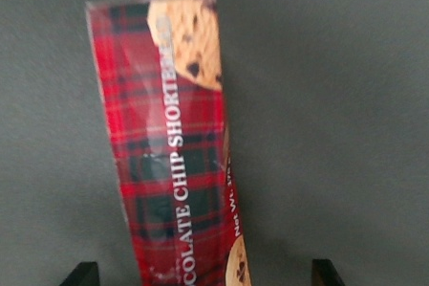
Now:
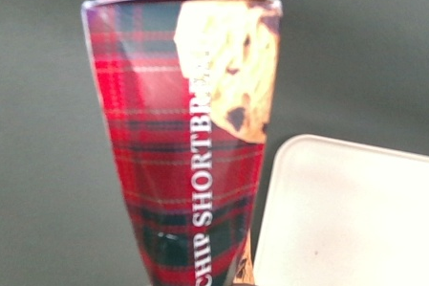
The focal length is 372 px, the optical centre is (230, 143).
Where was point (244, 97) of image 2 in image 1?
moved
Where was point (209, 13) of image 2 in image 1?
moved
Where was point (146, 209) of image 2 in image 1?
on the gripper
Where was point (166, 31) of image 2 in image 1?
moved
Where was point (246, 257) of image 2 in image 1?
moved
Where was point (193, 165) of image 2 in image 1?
moved
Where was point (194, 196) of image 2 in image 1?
moved
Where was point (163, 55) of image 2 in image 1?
moved
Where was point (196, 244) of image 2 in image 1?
moved
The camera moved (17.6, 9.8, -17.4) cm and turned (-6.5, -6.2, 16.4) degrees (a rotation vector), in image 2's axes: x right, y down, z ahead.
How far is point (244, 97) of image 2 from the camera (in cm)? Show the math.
In image 1: it moved, so can't triangulate
Estimated depth ≈ 8.7 cm
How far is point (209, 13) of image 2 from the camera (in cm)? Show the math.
In image 1: it moved, so can't triangulate
Estimated depth ≈ 7.8 cm
